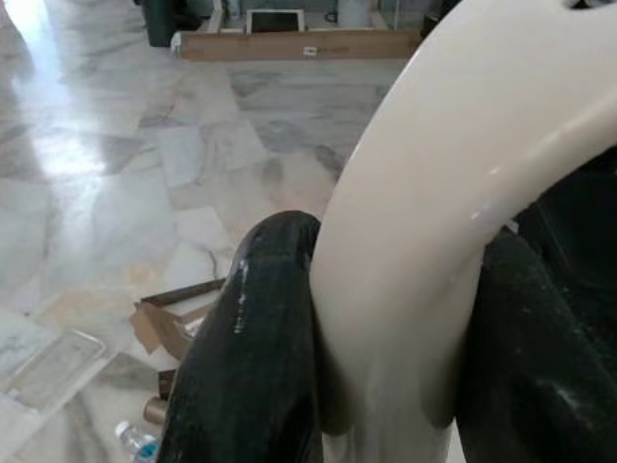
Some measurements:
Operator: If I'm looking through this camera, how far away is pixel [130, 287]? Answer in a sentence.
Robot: Pixel [130, 287] sits 119.2 cm from the camera.
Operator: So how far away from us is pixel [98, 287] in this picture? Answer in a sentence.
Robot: The range from the camera to pixel [98, 287] is 119.2 cm.
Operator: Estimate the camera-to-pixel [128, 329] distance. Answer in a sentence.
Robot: Pixel [128, 329] is at a depth of 109.8 cm.
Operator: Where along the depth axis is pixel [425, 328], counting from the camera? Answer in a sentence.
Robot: Pixel [425, 328] is at a depth of 6.3 cm.
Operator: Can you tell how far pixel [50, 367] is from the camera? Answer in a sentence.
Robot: Looking through the camera, pixel [50, 367] is about 102.5 cm away.
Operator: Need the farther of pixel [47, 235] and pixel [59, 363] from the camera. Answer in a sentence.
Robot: Between pixel [47, 235] and pixel [59, 363], the greater distance from the camera belongs to pixel [47, 235].
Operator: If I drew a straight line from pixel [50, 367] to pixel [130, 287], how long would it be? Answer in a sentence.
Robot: Measured point to point, pixel [50, 367] and pixel [130, 287] are 23.6 cm apart.
